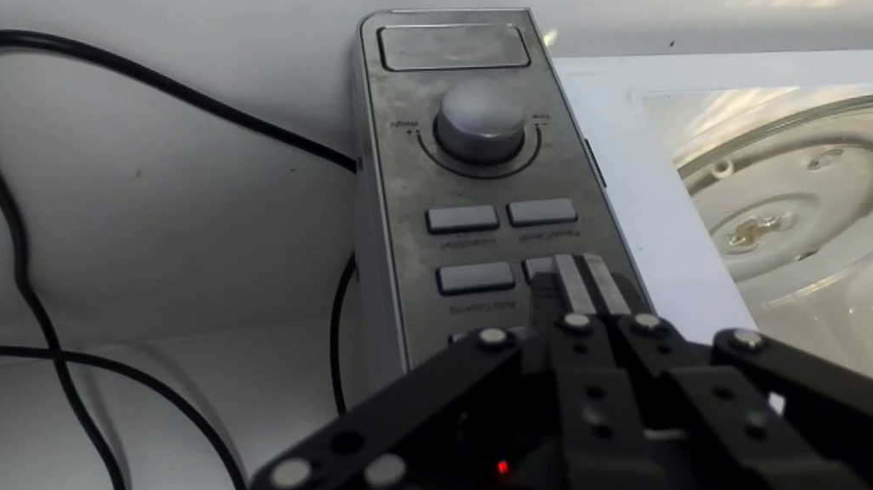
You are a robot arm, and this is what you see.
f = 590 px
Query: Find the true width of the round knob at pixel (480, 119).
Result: 0.030 metres
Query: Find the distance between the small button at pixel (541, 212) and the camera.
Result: 0.193 metres
